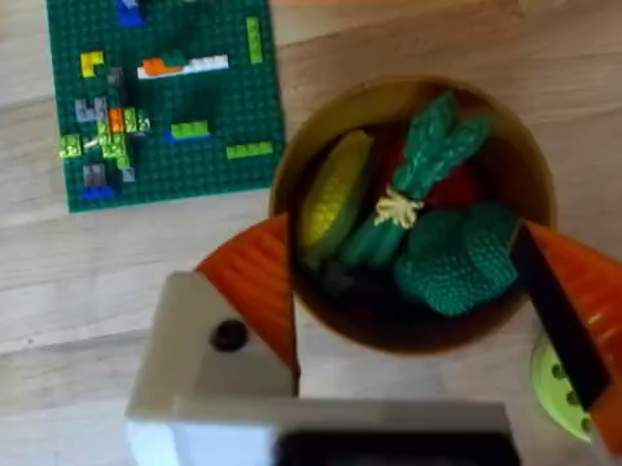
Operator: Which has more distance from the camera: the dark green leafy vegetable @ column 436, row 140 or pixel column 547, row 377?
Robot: Pixel column 547, row 377 is further.
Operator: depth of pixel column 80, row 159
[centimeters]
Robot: About 34.9 cm from the camera.
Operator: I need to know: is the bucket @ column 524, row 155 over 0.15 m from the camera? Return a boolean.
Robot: true
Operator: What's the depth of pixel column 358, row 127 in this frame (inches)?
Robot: The camera is 11.4 in from pixel column 358, row 127.
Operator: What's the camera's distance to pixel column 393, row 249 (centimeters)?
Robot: Around 25.6 cm.
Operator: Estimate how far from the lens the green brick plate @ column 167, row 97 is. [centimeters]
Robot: Close to 34.9 cm.
